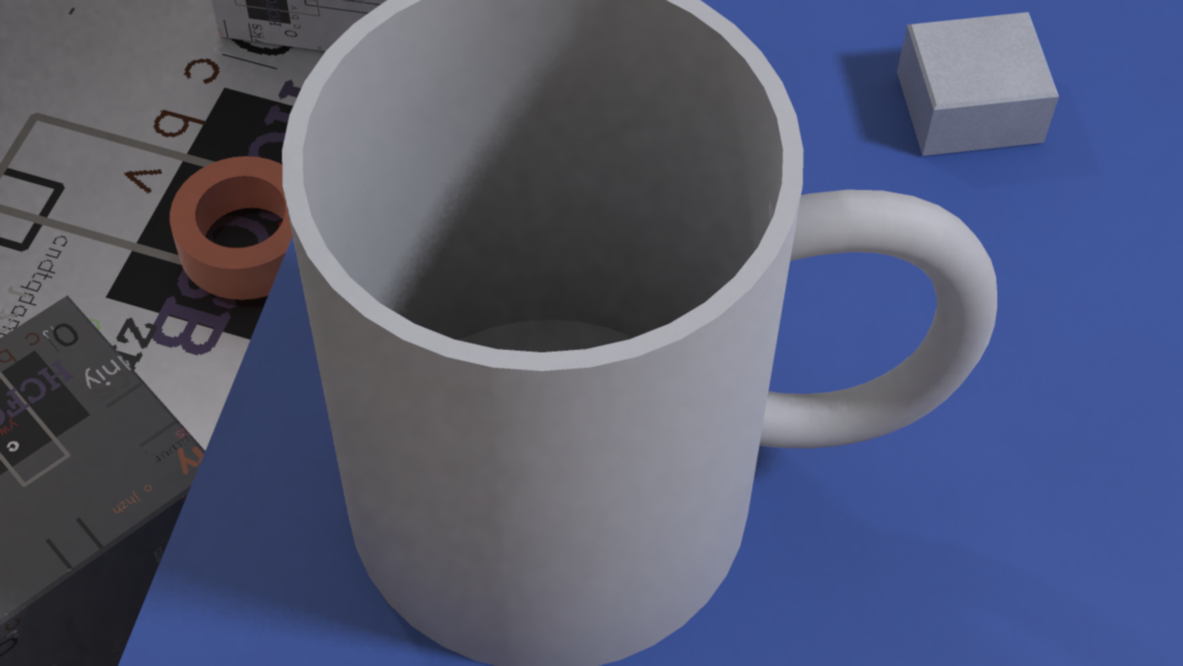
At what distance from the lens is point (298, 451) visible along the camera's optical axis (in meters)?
0.377

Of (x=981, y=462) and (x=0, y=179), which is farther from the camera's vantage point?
(x=0, y=179)

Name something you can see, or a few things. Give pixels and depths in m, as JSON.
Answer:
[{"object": "block", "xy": [976, 84], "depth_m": 0.408}]

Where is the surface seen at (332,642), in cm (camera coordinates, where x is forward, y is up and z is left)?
(35.5, -5.6, 4.7)

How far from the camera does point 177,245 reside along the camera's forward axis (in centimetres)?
69.0

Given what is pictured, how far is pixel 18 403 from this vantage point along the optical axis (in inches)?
16.70

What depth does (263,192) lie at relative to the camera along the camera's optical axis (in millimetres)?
707

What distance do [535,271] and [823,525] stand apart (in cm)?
7.3

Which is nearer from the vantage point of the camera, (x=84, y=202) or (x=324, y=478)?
(x=324, y=478)

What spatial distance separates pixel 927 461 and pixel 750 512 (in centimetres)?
3.7

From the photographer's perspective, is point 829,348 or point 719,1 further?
point 719,1

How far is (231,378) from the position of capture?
67.7 centimetres

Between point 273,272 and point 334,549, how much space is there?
333mm

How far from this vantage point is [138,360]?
2.232ft

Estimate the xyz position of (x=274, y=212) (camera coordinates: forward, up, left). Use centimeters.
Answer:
(71.5, 4.4, 11.6)

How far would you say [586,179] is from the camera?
350 millimetres

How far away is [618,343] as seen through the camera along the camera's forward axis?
26.9 cm

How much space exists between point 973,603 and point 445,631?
98 millimetres
